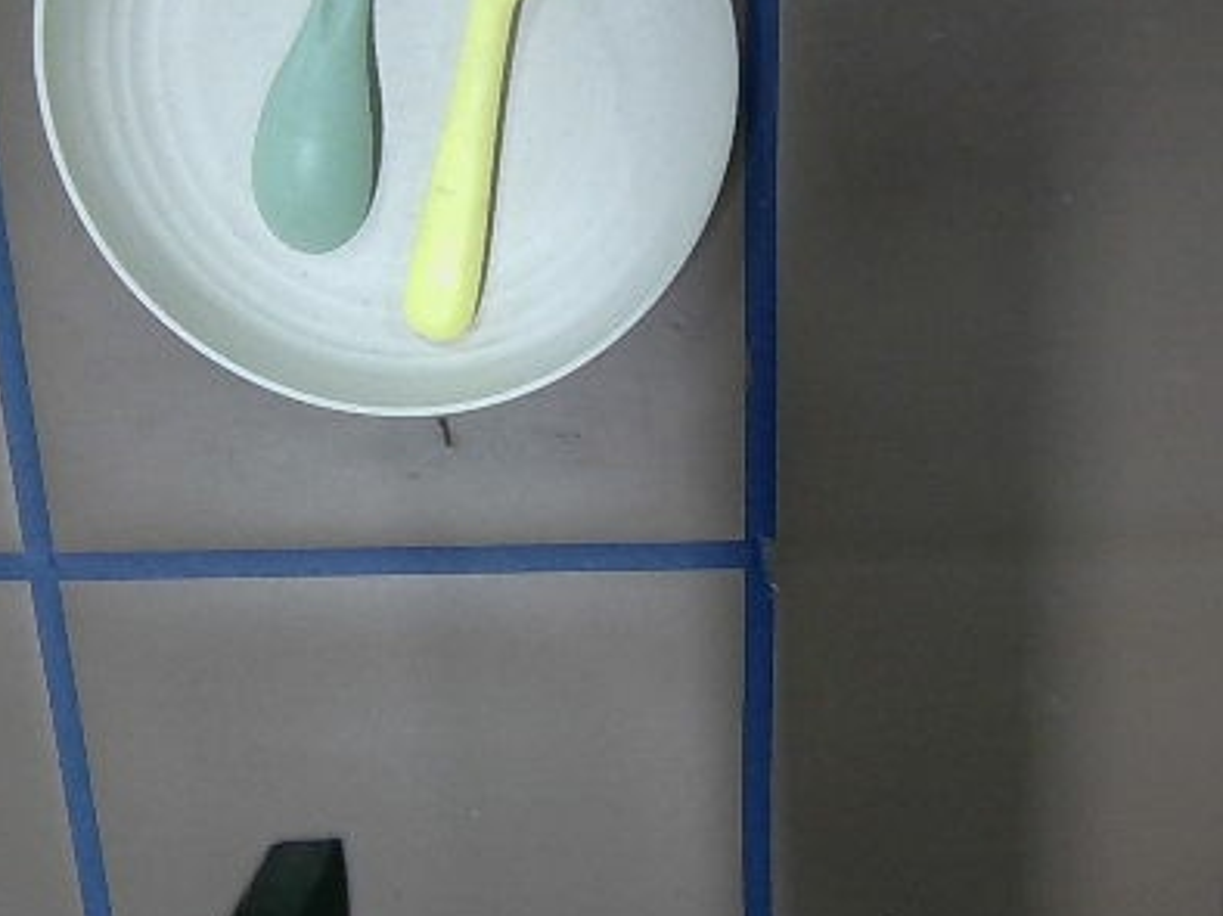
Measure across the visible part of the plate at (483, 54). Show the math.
Real size ≈ 20.9 cm
Endpoints: (35, 54), (737, 54)
Size in pixels = 737 - 35 = 702 px
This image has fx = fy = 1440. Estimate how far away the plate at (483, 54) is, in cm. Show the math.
Depth = focal length * real size / size in pixels = 1440 * 20.9 / 702 = 42.9 cm
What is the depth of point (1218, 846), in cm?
50.5
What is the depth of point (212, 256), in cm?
45.7
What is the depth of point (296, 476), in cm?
47.7
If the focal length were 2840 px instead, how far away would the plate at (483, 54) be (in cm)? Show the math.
Depth = focal length * real size / size in pixels = 2840 * 20.9 / 702 = 84.6 cm
